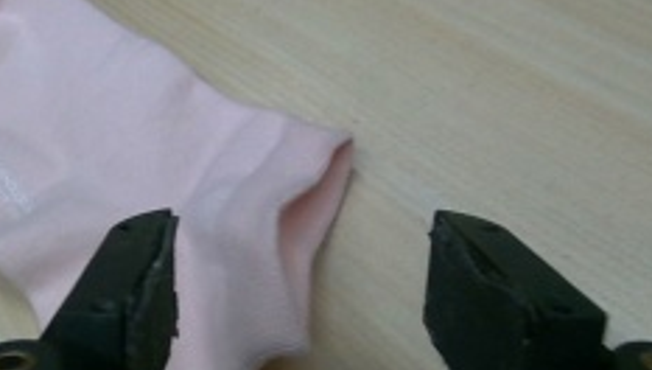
> I need to know: is the point at [647, 110] over 7 centimeters from the camera?
yep
> I need to know: is the point at [312, 121] over 10 centimeters from the camera?
yep
> I need to know: is the point at [104, 334] over 3.7 centimeters from the camera?
yep
> I need to know: is the point at [404, 368] over 6 centimeters from the camera?
yep
